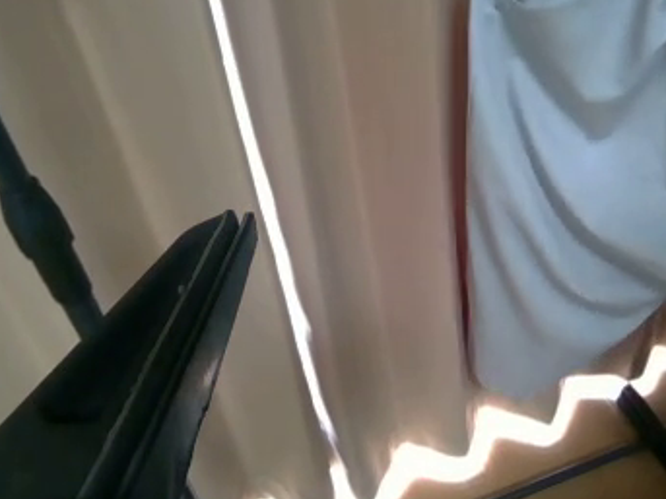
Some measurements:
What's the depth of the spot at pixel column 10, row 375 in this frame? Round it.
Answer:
About 0.83 m
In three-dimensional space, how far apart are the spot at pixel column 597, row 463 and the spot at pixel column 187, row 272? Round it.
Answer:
About 1.16 m
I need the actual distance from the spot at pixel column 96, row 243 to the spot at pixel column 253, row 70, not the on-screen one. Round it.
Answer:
About 0.27 m
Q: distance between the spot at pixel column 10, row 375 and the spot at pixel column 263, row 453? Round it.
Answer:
About 0.39 m
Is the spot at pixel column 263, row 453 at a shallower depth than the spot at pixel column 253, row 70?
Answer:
No
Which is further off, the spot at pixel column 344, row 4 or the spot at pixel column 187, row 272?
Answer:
The spot at pixel column 344, row 4
